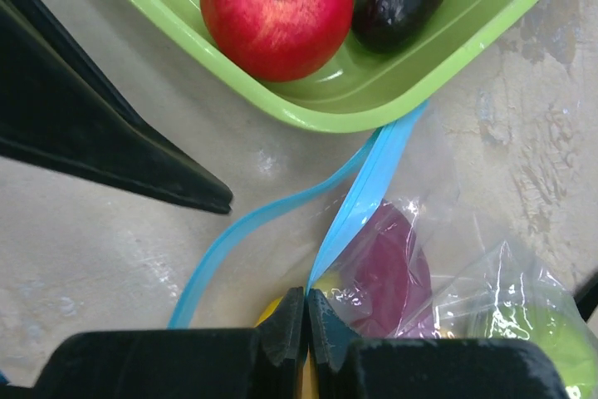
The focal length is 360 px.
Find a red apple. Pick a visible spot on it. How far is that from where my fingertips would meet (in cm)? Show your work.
Where the fingertips would meet: pixel (306, 293), depth ≈ 14.6 cm
Red apple: pixel (280, 36), depth ≈ 15.7 cm
Forward = object depth − fingertip depth = 15.7 − 14.6 = 1.1 cm
Right of the fingertips ≈ -1.2 cm
Down from the fingertips ≈ -10.9 cm
Total distance = √(forward² + right² + down²) = √(1.1² + (-1.2)² + (-10.9)²) = 11.0 cm
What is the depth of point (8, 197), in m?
0.20
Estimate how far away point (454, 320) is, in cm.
26.9
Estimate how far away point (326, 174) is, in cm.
23.9
